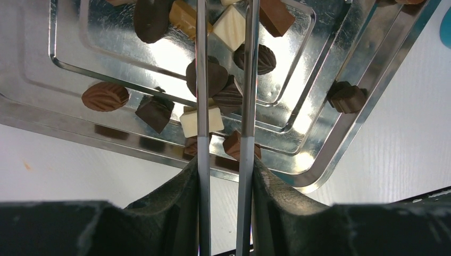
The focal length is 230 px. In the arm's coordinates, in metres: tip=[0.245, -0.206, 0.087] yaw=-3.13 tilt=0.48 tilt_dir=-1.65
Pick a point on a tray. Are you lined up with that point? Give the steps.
Tray: at (345, 39)
Spot straight below the gripper: (223, 123)
Gap right in the image ≈ 0.108 m
Gap up in the image ≈ 0.069 m
Image right, in the arm's axes = (cos(yaw), sin(yaw)) = (cos(-3.13), sin(-3.13)) = (-1.000, -0.012)
Image up, in the arm's axes = (-sin(yaw), cos(yaw)) = (0.012, -1.000)
Move = gap right * image right + gap up * image up = 0.108 * (-1.000, -0.012) + 0.069 * (0.012, -1.000) = (-0.107, -0.070) m
New position = tip + move = (0.245, -0.206) + (-0.107, -0.070) = (0.138, -0.276) m
Distance to move = sqrt((-0.107)^2 + (-0.070)^2) = 0.128 m
Lined up (within 0.02 m)? 0.128 >= 0.02, so no
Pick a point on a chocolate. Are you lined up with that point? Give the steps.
Chocolate: at (105, 97)
Spot straight below the gripper: (223, 123)
Gap right in the image ≈ -0.097 m
Gap up in the image ≈ 0.025 m
Image right, in the arm's axes = (cos(yaw), sin(yaw)) = (cos(-3.13), sin(-3.13)) = (-1.000, -0.012)
Image up, in the arm's axes = (-sin(yaw), cos(yaw)) = (0.012, -1.000)
Move = gap right * image right + gap up * image up = -0.097 * (-1.000, -0.012) + 0.025 * (0.012, -1.000) = (0.097, -0.024) m
New position = tip + move = (0.245, -0.206) + (0.097, -0.024) = (0.342, -0.230) m
Distance to move = sqrt(0.097^2 + (-0.024)^2) = 0.100 m
Lined up (within 0.02 m)? 0.100 >= 0.02, so no
